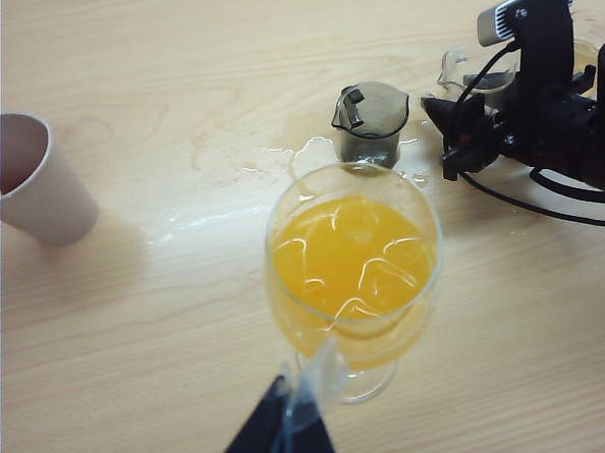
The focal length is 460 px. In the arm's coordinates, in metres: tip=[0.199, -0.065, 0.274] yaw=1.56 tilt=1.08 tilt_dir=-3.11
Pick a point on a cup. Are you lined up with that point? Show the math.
Cup: pixel (46, 203)
Spot straight below the gripper: below the image
Offset right in the image: about -0.210 m
Offset up in the image: about 0.161 m
Image right, in the arm's axes = (cos(yaw), sin(yaw)) = (cos(1.56), sin(1.56)) = (0.011, 1.000)
Image up, in the arm's axes = (-sin(yaw), cos(yaw)) = (-1.000, 0.011)
Move = offset right * image right + offset up * image up = -0.210 * (0.011, 1.000) + 0.161 * (-1.000, 0.011) = (-0.163, -0.208) m
New position = tip + move = (0.199, -0.065) + (-0.163, -0.208) = (0.036, -0.273) m
Distance to move = sqrt((-0.163)^2 + (-0.208)^2) = 0.264 m
Lined up (within 0.02 m)? 0.264 >= 0.02, so no
